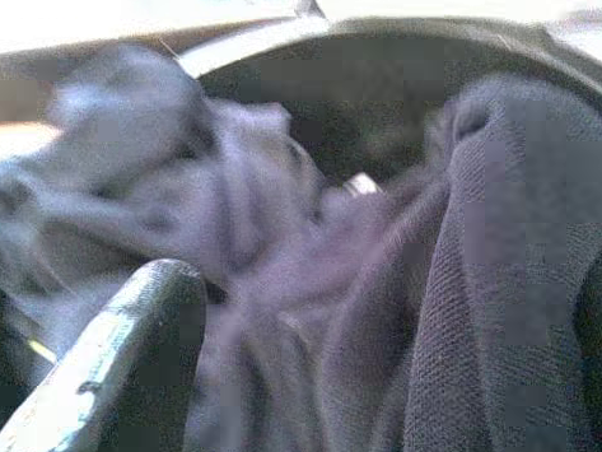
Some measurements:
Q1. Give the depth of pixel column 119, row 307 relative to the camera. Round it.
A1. 0.08 metres

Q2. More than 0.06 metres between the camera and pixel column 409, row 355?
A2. yes

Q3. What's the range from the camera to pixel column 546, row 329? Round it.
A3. 0.08 metres

